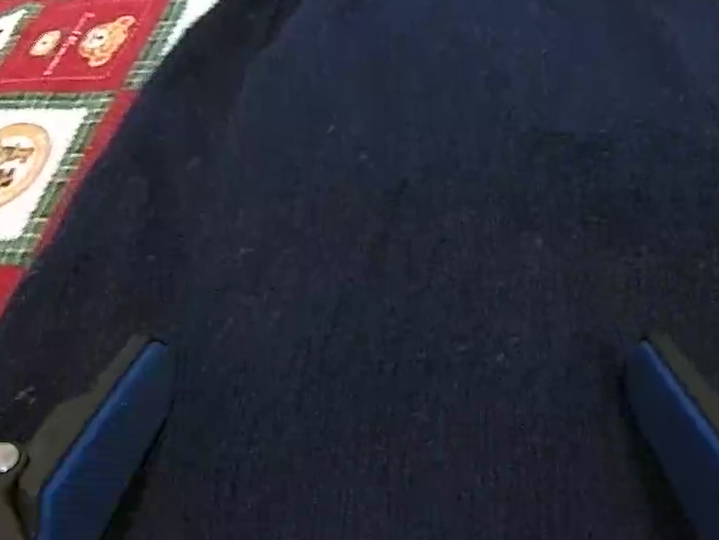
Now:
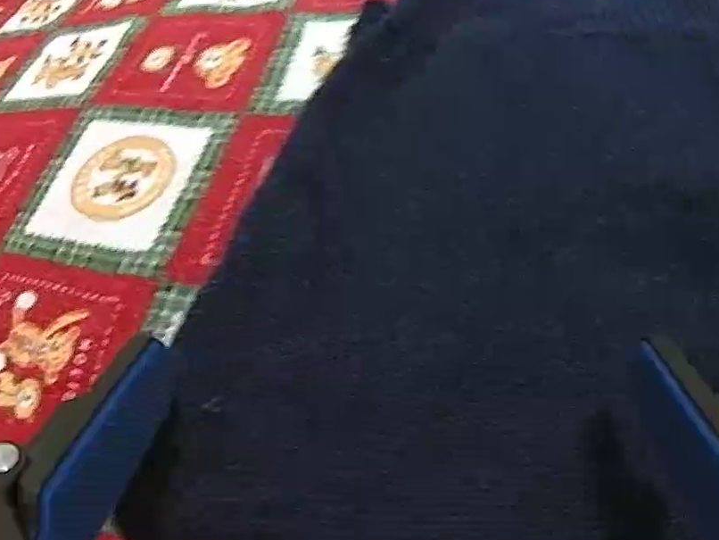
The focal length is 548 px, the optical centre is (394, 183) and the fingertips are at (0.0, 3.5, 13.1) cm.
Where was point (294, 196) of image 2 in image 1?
[130, 174]
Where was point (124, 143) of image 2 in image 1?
[6, 131]
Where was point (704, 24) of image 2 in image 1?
out of view
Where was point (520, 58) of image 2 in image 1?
[403, 6]
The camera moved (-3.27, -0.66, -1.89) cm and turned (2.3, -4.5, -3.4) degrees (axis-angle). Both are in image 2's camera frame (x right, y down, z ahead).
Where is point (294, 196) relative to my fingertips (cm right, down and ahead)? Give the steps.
Same point in image 1: (130, 174)
Lens distortion: too large to triangulate
Depth by eye ~ 16.4 cm
Right of the camera = (x - centre x) * depth / focal length = (294 - 394) * 16.4 / 548 = -3.0 cm
Down from the camera = (y - centre y) * depth / focal length = (196 - 183) * 16.4 / 548 = 0.4 cm
Offset = (right, down, depth) - fingertips = (-3.0, 0.4, 16.4) - (0.0, 3.5, 13.1) = (-3.0, -3.1, 3.3) cm
Between the fingers? no
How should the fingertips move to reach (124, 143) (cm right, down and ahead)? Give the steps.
Same point in image 1: (6, 131)
Lens distortion: too large to triangulate
Depth by eye ~ 24.5 cm
Right of the camera ~ -13.3 cm
Down from the camera ~ -2.0 cm
Offset = (right, down, depth) - fingertips = (-13.3, -2.0, 24.5) - (0.0, 3.5, 13.1) = (-13.3, -5.5, 11.4) cm
Between the fingers? no
